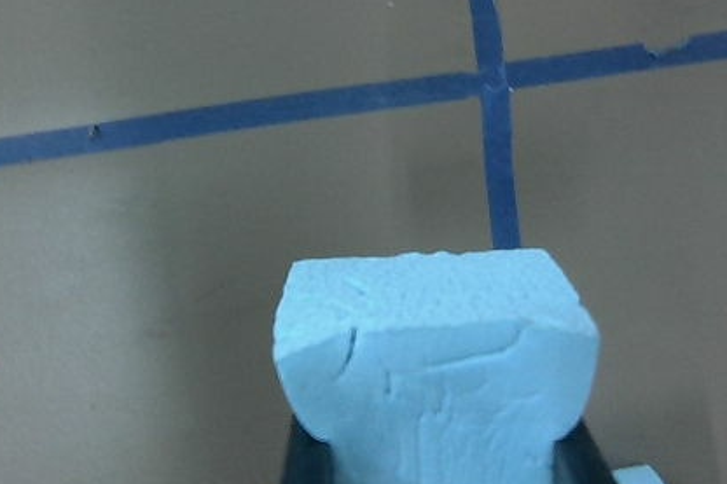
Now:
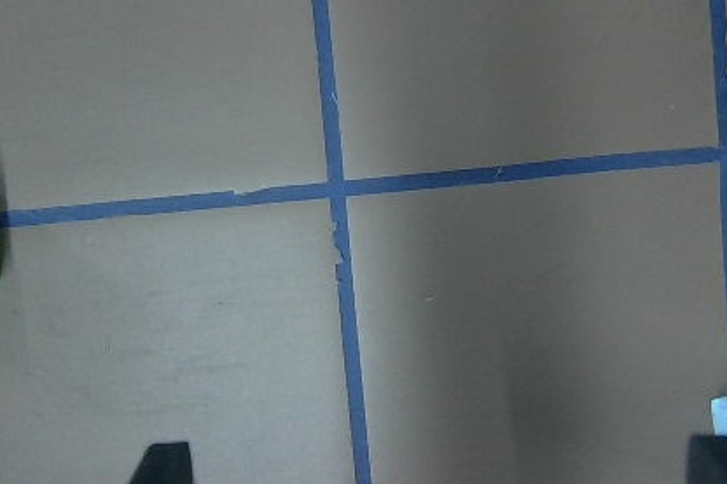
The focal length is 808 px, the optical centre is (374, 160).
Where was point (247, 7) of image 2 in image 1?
out of view
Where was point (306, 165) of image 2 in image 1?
out of view
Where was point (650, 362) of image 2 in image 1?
hidden
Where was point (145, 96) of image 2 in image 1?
out of view
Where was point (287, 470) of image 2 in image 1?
out of view
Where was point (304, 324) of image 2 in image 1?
out of view
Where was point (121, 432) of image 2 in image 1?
out of view
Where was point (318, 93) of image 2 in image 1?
out of view
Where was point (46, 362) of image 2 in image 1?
out of view
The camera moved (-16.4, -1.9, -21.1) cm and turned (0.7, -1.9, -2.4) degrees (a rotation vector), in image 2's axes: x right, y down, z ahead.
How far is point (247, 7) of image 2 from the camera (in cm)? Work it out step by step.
Same point in image 1: out of view, so can't triangulate
Estimated depth ~ 49.5 cm
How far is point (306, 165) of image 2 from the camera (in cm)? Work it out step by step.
Same point in image 1: out of view, so can't triangulate
Estimated depth ~ 50.0 cm
